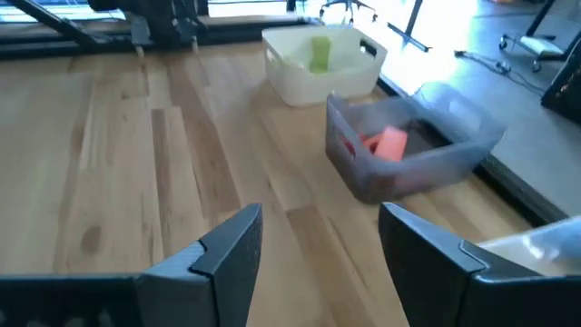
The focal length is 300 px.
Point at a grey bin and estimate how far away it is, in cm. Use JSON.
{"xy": [455, 133], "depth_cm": 42.2}
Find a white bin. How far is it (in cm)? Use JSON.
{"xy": [303, 87], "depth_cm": 47.3}
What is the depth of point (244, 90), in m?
0.528
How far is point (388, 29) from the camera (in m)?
3.474
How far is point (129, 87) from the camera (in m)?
0.501
